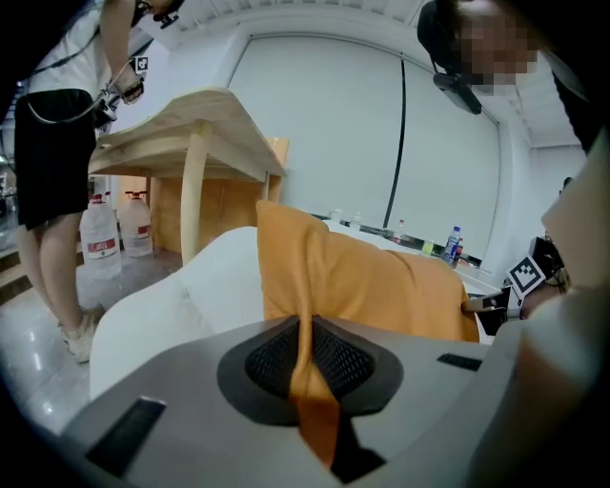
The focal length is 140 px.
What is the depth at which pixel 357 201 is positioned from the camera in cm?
112.9

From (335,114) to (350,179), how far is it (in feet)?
1.929

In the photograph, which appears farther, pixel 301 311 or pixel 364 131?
pixel 364 131

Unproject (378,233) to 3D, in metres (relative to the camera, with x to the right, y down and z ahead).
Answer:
(0.668, -0.114, 1.184)

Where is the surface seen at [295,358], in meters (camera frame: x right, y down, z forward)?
(-0.006, 0.090, 0.098)

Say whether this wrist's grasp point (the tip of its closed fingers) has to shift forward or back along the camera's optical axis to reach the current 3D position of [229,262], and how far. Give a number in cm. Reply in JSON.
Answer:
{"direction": "forward", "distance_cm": 10.4}

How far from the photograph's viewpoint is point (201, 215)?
3.198ft

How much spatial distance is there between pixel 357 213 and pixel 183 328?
113.6 cm

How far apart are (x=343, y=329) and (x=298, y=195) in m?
1.165

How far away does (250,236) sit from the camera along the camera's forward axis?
0.264 metres

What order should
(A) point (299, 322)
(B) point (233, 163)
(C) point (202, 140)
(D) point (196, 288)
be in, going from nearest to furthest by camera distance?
(A) point (299, 322) < (D) point (196, 288) < (C) point (202, 140) < (B) point (233, 163)

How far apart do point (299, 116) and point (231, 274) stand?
1373mm

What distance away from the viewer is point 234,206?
37.46 inches

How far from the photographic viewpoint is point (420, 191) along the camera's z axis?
1050 mm

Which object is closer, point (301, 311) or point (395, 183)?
point (301, 311)

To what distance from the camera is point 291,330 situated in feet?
0.311

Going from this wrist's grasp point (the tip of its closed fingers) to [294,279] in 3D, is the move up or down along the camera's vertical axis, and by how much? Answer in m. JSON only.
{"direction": "up", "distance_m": 0.026}

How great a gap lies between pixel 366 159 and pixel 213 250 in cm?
127.9

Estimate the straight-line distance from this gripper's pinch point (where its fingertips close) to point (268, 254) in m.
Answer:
0.063

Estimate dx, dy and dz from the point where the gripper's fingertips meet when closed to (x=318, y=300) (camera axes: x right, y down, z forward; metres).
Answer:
(0.005, -0.007, 0.006)

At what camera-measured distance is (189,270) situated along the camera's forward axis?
0.635ft

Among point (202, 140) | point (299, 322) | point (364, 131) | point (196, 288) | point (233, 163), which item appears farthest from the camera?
point (364, 131)

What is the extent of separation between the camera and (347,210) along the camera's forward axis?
1.154 metres

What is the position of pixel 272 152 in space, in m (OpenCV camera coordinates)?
(-0.116, -0.350, 0.480)

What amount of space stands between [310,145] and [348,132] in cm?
34.0

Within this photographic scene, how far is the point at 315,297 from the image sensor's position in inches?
4.57

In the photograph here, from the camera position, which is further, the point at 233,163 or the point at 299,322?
the point at 233,163
